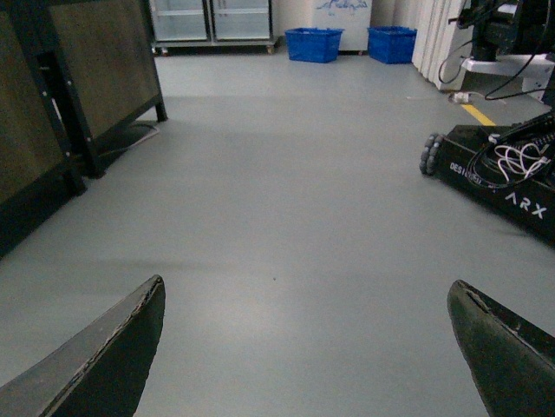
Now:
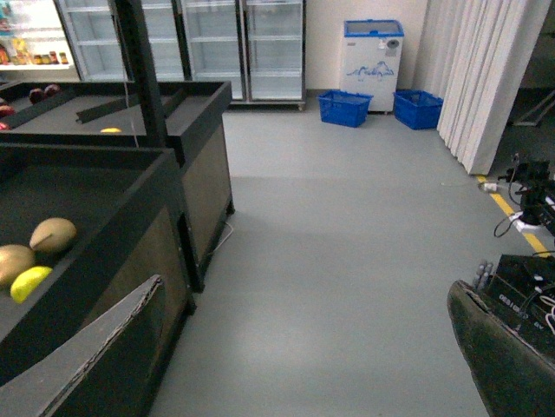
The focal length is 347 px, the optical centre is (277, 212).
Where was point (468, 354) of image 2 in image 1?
on the gripper
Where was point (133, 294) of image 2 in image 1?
on the gripper
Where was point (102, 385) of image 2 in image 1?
on the gripper
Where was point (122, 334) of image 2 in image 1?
on the gripper
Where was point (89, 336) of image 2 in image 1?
on the gripper
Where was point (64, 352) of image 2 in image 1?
on the gripper
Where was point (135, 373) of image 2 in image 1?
on the gripper
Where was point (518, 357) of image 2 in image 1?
on the gripper
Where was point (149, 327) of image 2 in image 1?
on the gripper
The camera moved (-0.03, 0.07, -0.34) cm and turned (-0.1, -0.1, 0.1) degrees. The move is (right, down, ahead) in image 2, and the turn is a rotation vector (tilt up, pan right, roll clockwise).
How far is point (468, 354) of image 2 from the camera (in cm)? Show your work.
Same point in image 1: it moves with the camera, so can't triangulate
Depth by eye ≈ 9.0 cm
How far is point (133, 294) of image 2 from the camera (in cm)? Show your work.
Same point in image 1: it moves with the camera, so can't triangulate
Depth by eye ≈ 8.8 cm
